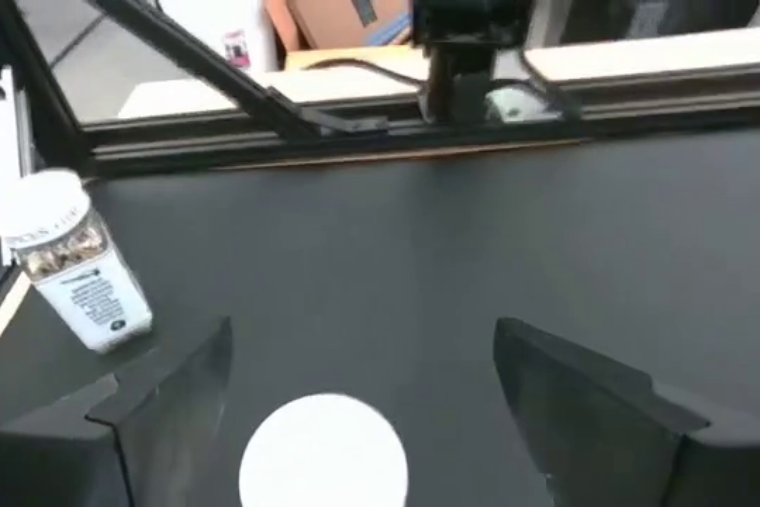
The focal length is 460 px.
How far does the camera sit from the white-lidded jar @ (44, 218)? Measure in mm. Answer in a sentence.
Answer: The range from the camera to the white-lidded jar @ (44, 218) is 222 millimetres.
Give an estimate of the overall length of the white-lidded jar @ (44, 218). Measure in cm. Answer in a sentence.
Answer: The longest visible dimension of the white-lidded jar @ (44, 218) is 11 centimetres.
